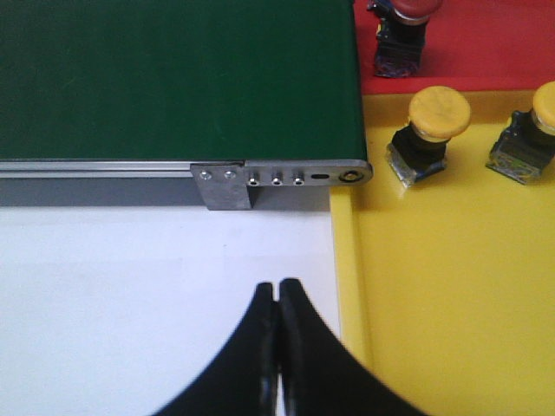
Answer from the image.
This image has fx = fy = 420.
**From the gripper camera's point of view, where exactly is the yellow button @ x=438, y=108? Please answer with x, y, z in centimetres using the axes x right, y down, z forward.**
(10.0, -5.7, 27.1)

